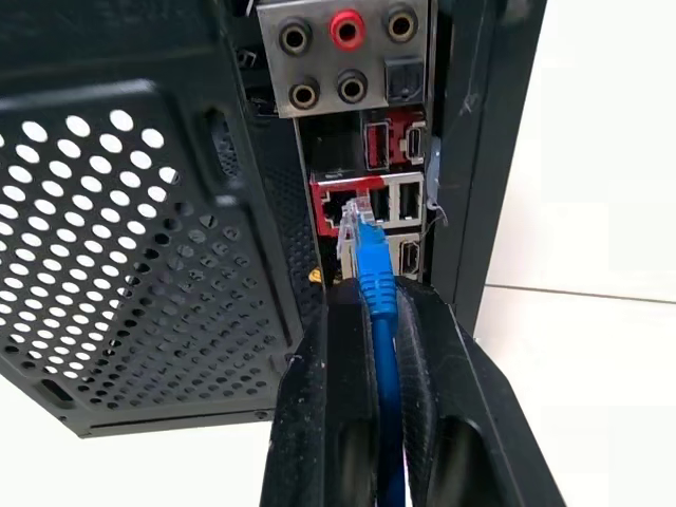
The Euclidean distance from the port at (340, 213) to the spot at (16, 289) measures 108 mm.
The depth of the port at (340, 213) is 126 mm.
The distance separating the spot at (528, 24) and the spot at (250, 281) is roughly 105 mm.
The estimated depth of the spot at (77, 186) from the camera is 110 mm.
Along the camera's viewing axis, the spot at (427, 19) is 92 mm out.
